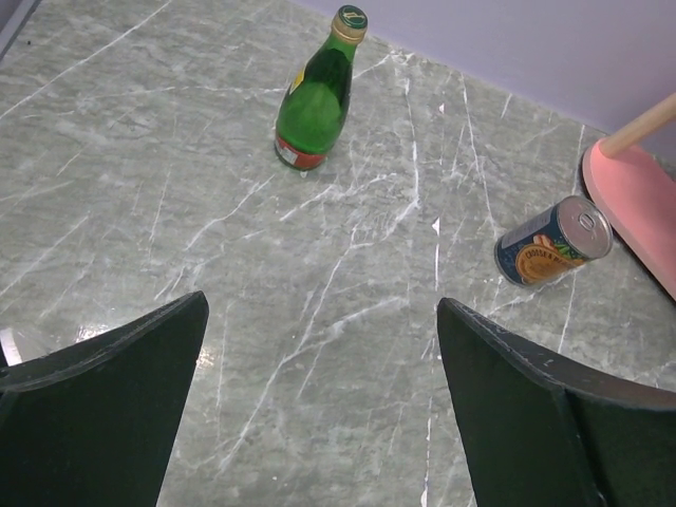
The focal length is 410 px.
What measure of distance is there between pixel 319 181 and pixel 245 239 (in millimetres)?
116

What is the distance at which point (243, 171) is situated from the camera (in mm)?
456

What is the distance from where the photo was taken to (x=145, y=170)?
1.380 feet

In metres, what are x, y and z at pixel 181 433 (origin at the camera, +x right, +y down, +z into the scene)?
(-0.132, 0.151, 0.349)

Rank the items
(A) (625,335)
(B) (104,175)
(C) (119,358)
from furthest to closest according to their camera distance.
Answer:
(A) (625,335) → (B) (104,175) → (C) (119,358)

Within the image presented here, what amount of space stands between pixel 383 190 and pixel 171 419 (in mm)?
423

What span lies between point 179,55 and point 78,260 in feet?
0.89

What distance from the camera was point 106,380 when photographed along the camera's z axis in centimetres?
8.6

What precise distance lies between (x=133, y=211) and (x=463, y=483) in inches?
16.70

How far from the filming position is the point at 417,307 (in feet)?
1.53

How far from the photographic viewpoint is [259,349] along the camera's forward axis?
39.5 centimetres

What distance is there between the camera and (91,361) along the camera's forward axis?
0.278 feet

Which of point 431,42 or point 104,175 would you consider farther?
point 431,42

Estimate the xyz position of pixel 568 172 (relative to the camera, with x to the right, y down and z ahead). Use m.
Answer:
(0.362, -0.130, 0.639)

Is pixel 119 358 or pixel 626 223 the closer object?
pixel 119 358

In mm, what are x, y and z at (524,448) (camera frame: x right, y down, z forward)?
(37, 38, 80)

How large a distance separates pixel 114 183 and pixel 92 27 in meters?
0.20

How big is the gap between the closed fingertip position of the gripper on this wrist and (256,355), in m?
0.26

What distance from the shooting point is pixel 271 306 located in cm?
41.3

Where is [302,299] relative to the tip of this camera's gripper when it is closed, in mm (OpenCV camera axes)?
(-29, 27, 277)

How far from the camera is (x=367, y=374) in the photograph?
1.377 feet

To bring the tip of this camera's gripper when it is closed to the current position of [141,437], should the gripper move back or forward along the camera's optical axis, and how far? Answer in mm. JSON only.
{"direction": "back", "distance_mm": 48}

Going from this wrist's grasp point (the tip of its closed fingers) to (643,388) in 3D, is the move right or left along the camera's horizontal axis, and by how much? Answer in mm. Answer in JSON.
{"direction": "right", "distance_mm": 60}

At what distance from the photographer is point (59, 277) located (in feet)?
1.18

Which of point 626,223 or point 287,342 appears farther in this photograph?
point 626,223

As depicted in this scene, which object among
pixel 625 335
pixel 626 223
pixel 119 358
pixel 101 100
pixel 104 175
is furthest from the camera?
pixel 626 223

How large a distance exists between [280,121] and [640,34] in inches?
20.52
